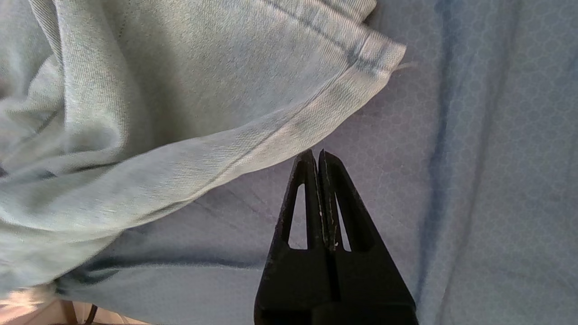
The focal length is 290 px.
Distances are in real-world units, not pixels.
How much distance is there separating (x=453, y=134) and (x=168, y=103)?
0.613 feet

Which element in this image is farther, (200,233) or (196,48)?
(200,233)

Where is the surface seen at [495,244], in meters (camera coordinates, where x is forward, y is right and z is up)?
(0.185, 0.132, -0.052)

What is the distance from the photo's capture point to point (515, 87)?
0.160 metres

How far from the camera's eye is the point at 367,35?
6.23 inches

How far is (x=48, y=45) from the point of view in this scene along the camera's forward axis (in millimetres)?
213

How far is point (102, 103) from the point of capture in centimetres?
19.0

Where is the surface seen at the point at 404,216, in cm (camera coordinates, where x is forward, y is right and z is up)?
(19.8, 7.8, -3.7)

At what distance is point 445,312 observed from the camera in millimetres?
205

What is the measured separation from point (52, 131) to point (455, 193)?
298 millimetres

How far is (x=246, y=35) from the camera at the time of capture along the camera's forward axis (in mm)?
172

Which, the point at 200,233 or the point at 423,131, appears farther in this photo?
the point at 200,233

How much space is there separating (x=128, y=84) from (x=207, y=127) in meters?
0.059

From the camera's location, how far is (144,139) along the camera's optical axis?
20.8 cm

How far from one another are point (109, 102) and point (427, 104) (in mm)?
202

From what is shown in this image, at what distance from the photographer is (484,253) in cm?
18.8

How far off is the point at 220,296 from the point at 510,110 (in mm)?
260

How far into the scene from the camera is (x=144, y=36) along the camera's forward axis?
19.2 cm

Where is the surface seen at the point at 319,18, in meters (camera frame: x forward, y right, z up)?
(0.160, 0.016, 0.080)

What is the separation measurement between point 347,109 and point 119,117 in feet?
0.492
